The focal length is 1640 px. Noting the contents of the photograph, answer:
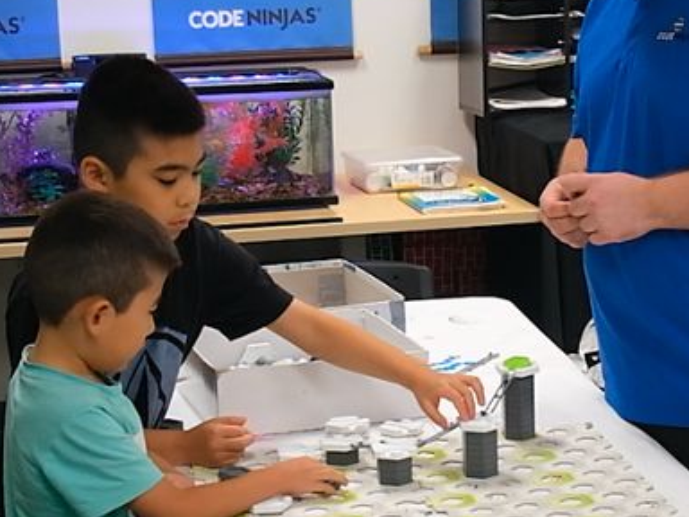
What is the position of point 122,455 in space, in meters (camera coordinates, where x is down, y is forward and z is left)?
(0.22, 1.92, 0.25)

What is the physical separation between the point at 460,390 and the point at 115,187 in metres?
0.55

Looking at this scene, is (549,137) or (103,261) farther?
(549,137)

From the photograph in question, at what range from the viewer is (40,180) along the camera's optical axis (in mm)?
4451

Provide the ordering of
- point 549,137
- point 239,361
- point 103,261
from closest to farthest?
point 103,261 < point 239,361 < point 549,137

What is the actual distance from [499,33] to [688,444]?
280cm

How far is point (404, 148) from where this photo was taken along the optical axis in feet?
16.9

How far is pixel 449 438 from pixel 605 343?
27 cm

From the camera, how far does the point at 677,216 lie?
6.83 feet

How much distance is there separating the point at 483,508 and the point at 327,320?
0.51 meters

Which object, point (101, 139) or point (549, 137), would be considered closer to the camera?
point (101, 139)

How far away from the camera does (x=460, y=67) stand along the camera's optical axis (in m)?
5.16

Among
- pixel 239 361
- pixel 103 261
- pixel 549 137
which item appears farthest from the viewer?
pixel 549 137

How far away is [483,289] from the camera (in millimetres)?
5205

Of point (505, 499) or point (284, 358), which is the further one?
point (284, 358)

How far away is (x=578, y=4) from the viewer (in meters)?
4.85

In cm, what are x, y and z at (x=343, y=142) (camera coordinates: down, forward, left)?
(-36, 518, 0)

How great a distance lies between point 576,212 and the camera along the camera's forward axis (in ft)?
6.99

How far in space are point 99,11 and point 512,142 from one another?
4.17 ft

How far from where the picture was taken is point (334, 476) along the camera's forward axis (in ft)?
6.81

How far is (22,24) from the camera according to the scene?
4.89 metres

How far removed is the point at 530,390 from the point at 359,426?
0.87ft

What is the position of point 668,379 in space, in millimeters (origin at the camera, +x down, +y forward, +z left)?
(167, 2227, -445)
